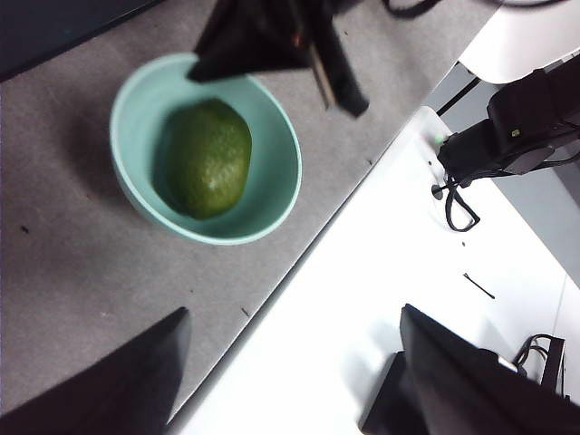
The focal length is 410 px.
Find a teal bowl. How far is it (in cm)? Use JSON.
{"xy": [158, 90], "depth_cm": 27.2}
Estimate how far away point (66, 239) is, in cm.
27.0
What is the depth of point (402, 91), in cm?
51.7
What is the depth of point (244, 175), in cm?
29.8
